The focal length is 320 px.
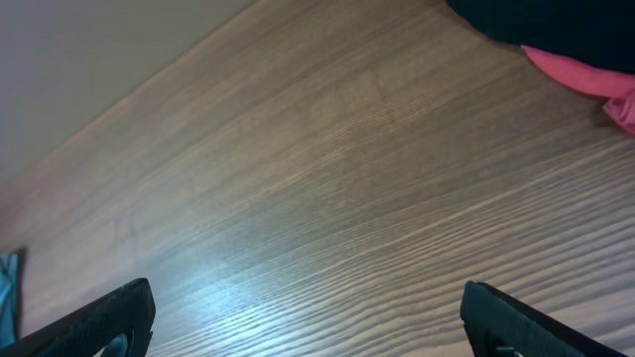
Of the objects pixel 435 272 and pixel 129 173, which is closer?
pixel 435 272

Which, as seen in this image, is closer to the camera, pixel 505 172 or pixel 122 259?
pixel 505 172

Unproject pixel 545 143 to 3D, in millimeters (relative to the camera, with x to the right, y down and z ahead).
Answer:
(224, -34, 309)

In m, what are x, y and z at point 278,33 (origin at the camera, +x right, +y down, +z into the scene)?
(-0.060, -0.241, 0.534)

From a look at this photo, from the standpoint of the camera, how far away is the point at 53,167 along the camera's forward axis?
2.306ft

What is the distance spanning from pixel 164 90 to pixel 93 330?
0.64m

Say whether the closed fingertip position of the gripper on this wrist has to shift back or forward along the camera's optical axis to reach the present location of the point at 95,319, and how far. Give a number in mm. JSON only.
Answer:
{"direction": "back", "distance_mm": 26}

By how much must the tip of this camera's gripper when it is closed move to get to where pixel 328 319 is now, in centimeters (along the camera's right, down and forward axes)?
(1.5, 11.5, 24.4)

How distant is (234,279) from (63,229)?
423 millimetres

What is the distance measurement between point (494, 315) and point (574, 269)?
0.850 feet

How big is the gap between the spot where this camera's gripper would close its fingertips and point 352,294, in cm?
26.1

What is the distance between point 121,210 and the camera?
1.800ft

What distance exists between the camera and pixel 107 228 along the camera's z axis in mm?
549

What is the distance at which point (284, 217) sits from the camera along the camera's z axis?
406 millimetres

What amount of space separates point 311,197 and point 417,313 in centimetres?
17.4

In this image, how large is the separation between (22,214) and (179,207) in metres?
0.47

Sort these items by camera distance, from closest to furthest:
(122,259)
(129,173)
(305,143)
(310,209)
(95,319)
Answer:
(95,319), (310,209), (305,143), (122,259), (129,173)

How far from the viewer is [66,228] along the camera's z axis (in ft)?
1.97

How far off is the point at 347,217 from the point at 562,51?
10.88 inches

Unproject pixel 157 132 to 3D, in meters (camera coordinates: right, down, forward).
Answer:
(-0.285, -0.083, 0.582)

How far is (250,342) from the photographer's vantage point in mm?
366

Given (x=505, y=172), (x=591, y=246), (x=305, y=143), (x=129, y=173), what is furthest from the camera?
(x=129, y=173)

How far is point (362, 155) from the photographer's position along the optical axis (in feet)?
1.28

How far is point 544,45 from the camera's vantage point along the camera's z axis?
329mm

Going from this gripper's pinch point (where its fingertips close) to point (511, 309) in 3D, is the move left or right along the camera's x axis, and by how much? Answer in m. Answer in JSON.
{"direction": "right", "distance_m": 0.046}

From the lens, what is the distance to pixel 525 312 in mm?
71

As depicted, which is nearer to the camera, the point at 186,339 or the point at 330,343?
the point at 330,343
